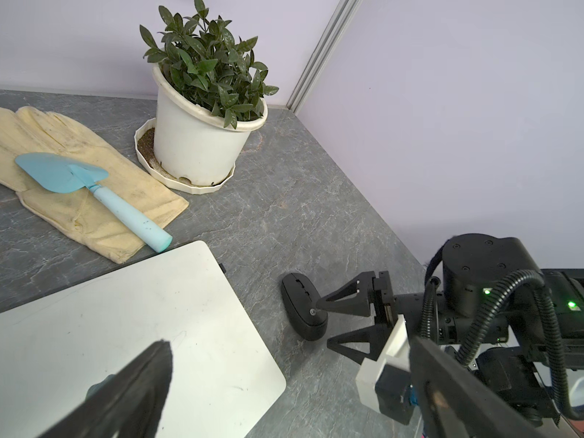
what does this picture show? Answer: a robot gripper reaching toward a black computer mouse on a grey table that also holds a potted plant, gardening gloves, a trowel and a white board.
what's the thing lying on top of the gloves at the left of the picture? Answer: it's a small light blue hand trowel.
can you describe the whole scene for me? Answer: a grey, stone-patterned table stands against pale walls, with a potted plant, a pair of tan gloves with a light blue trowel on top, a white board and a black computer mouse on it. a black robot arm with a two-fingered gripper reaches in from the right, close to the mouse. the blurry dark fingers of the camera's own gripper show along the bottom edge.
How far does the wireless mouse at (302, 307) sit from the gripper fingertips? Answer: 27.1 centimetres.
